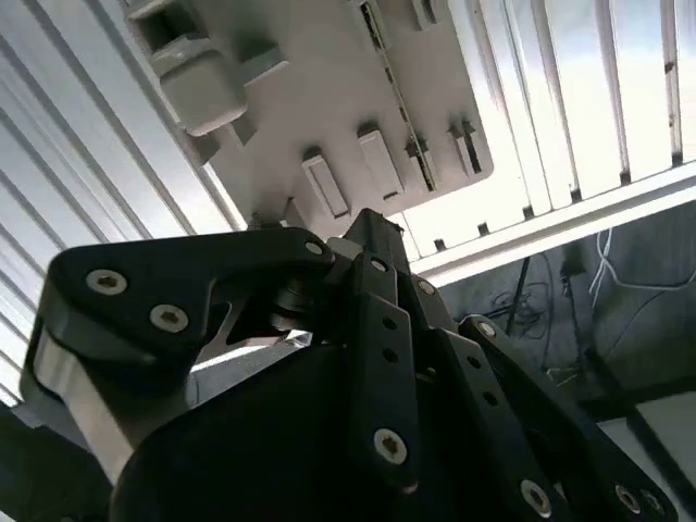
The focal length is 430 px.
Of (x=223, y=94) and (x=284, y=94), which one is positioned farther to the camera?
(x=284, y=94)

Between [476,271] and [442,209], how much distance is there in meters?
0.072

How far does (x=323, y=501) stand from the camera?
0.061 m

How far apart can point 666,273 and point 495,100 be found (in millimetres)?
1389

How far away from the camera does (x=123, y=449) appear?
0.065 m

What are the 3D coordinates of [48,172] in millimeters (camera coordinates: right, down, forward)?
(-251, -72, 358)

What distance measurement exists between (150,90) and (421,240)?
250 mm

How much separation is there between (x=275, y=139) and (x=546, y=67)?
0.678ft

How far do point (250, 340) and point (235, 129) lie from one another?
0.219 m

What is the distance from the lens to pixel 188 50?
299 millimetres

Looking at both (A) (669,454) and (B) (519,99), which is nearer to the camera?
(B) (519,99)

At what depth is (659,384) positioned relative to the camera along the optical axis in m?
1.605

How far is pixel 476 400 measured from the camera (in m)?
0.083

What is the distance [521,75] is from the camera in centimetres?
31.3

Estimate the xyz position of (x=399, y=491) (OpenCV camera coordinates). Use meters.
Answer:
(0.008, 0.033, 0.061)

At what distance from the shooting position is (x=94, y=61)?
314 millimetres

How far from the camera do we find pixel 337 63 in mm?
305

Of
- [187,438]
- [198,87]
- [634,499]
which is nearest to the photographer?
[187,438]

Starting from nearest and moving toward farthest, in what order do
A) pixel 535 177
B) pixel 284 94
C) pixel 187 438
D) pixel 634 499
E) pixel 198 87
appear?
pixel 187 438
pixel 634 499
pixel 198 87
pixel 284 94
pixel 535 177

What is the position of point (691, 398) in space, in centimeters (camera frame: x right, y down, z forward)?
(123.1, 50.4, 152.2)

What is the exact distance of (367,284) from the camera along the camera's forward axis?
111mm

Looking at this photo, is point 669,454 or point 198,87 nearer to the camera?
point 198,87

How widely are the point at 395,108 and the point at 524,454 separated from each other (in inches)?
11.20
